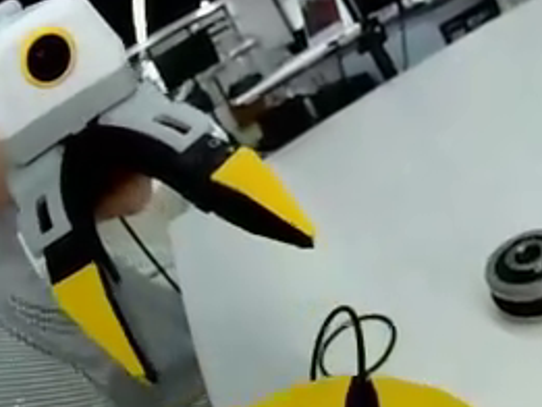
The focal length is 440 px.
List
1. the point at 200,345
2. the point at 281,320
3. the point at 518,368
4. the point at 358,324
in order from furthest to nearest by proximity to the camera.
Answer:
the point at 200,345, the point at 281,320, the point at 358,324, the point at 518,368

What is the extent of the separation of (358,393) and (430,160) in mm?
282

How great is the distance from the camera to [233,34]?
14.344 feet

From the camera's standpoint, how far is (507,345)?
15.3cm

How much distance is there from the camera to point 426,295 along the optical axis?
0.210 m

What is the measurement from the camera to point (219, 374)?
251 mm

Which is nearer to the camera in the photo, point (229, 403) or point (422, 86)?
point (229, 403)

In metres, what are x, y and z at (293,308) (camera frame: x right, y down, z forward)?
(0.013, 0.066, 0.273)

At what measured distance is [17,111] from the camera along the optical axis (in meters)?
0.175

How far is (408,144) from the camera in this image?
0.406 metres

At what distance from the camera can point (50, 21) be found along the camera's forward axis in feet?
0.571

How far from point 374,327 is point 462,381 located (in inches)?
2.56

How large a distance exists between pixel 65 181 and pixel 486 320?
0.654 feet

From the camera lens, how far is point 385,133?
0.473 meters

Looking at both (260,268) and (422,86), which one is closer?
(260,268)

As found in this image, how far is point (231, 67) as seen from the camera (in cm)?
420.0

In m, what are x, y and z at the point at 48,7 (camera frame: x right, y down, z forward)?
(-0.109, -0.086, 0.172)

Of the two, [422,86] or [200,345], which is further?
[422,86]

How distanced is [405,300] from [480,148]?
0.162 meters

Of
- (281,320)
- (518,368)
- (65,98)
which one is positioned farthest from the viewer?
(281,320)

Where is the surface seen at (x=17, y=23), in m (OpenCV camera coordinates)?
(-0.122, -0.076, 0.167)

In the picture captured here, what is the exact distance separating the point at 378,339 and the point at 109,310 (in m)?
0.127

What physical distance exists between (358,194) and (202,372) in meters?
0.198
